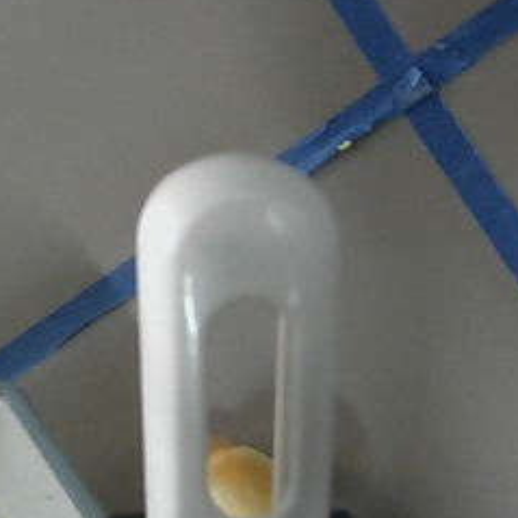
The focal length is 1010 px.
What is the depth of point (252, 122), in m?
0.27
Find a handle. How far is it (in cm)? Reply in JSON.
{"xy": [232, 228], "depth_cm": 13.0}
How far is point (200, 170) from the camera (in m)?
0.14
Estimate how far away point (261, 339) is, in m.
0.27
